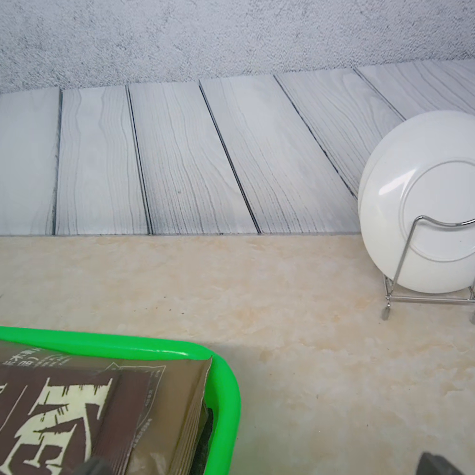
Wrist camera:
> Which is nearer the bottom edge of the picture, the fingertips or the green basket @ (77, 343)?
the fingertips
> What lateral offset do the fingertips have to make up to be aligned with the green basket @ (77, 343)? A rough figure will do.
18 centimetres left
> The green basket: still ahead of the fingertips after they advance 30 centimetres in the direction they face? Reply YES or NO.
NO
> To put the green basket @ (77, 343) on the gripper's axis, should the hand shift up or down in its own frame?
down
